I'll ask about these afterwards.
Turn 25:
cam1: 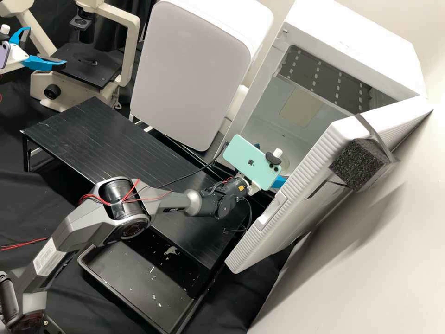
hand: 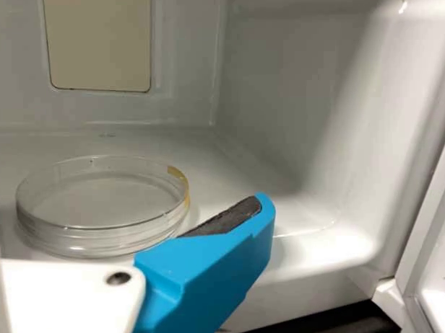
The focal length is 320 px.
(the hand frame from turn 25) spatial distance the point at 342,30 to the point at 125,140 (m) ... 0.217
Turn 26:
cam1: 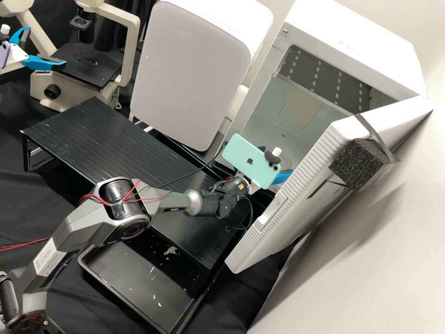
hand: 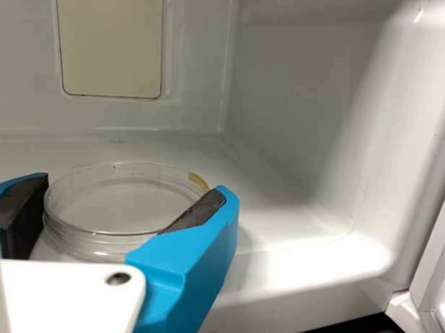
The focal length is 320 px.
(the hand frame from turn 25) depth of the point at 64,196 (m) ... 0.209
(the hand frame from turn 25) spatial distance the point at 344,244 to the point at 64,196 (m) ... 0.177
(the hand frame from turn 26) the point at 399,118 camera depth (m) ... 0.185
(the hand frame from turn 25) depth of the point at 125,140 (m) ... 0.326
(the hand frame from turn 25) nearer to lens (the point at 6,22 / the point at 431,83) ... point at 431,83
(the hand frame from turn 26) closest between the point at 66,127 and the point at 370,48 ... point at 370,48
